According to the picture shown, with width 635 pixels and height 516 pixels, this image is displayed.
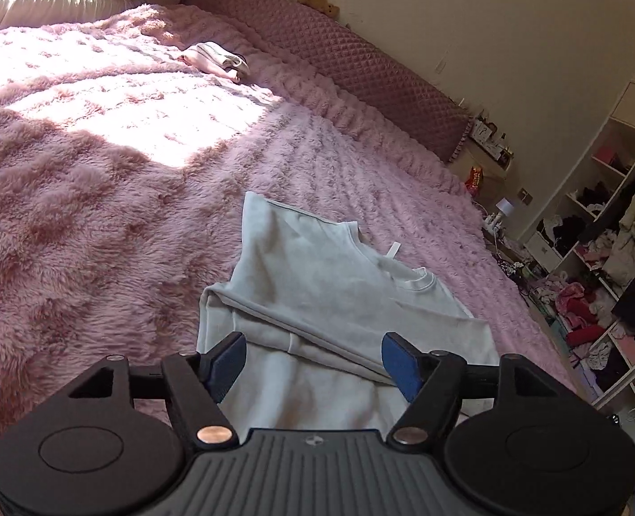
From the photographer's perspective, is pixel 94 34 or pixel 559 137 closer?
pixel 94 34

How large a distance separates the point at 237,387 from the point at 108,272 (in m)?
0.146

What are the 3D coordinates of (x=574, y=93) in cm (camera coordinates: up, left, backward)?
(132.6, -208.5, -185.0)

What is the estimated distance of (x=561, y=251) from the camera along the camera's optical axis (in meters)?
2.229

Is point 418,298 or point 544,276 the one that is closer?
point 418,298

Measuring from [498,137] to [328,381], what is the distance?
7.717ft

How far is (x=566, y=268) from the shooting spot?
2.134 m

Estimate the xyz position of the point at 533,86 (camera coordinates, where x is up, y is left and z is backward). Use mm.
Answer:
(1291, -1642, -1891)

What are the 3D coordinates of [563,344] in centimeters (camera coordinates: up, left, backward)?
(-58.5, -168.4, -177.2)

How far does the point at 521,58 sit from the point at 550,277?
1.710 metres

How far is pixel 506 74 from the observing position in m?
1.875

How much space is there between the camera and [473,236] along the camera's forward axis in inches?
50.27

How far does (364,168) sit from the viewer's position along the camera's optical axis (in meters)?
1.119

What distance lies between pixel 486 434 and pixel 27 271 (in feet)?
0.976

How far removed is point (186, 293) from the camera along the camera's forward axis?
28.6cm

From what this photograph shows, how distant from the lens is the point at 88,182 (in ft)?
0.992

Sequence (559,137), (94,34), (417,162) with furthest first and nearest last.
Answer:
(559,137), (417,162), (94,34)

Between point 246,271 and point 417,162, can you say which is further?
point 417,162

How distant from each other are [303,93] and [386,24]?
3.285ft

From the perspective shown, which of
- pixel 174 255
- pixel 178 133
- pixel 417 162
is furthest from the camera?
pixel 417 162

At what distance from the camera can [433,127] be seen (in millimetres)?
1903

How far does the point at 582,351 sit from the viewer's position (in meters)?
1.631

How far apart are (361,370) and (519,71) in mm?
2559
